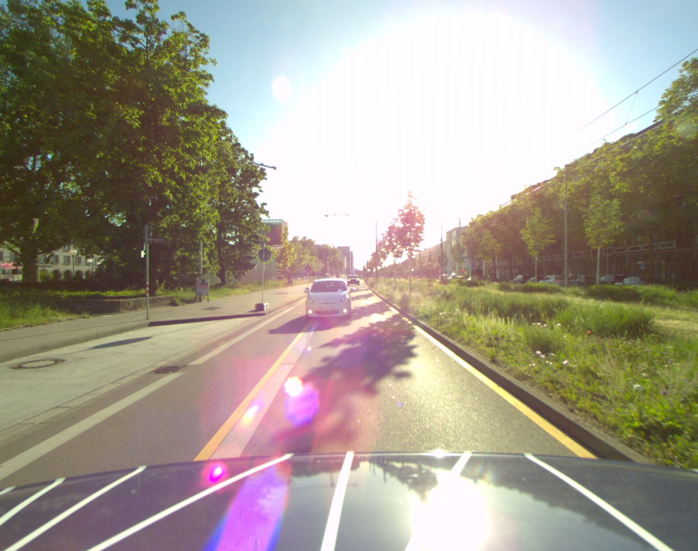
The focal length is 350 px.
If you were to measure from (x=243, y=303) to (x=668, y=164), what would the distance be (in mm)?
29802

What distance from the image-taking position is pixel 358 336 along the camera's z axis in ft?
30.7

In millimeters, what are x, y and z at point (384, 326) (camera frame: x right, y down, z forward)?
(1100, 1605, 10883)

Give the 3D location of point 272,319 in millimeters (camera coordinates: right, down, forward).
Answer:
(-3127, 1789, 14163)

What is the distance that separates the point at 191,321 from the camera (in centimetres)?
1263

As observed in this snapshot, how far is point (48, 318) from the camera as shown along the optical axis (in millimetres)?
11294

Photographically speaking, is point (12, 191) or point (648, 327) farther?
point (12, 191)

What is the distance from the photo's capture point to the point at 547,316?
9.67 m

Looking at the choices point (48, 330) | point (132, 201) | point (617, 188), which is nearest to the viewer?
point (48, 330)

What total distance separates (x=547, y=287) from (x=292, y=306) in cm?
1623

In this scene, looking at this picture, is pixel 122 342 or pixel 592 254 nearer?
pixel 122 342

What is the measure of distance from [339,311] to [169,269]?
33.7 feet

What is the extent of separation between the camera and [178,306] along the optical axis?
1652 cm

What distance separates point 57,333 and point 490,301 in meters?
13.0

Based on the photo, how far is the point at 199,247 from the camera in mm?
19251

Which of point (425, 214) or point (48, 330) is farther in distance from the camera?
point (425, 214)

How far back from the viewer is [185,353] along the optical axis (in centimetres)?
821

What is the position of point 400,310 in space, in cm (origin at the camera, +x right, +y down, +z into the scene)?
(209, 143, 1402)

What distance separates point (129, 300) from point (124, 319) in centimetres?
453

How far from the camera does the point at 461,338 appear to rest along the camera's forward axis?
779 centimetres

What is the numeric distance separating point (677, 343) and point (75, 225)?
70.0 ft

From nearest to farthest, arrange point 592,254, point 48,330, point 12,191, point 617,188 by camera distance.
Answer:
1. point 48,330
2. point 12,191
3. point 617,188
4. point 592,254

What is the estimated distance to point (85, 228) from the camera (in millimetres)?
13475
